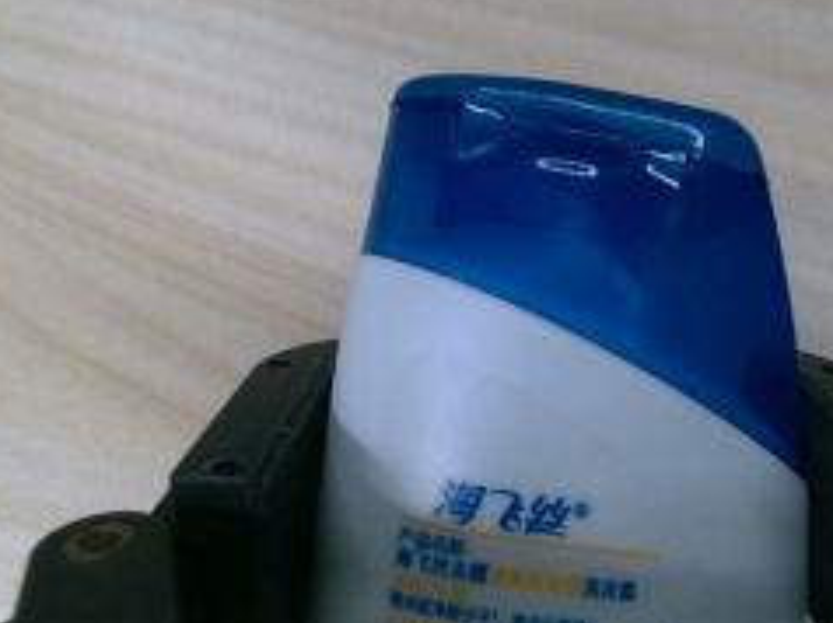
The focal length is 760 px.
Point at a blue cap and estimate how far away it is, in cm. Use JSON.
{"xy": [568, 194], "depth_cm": 7.7}
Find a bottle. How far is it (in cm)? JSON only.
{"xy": [561, 568], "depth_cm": 7.0}
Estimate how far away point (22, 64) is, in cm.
13.8
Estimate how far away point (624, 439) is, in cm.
7.3
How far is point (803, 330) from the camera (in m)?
0.125
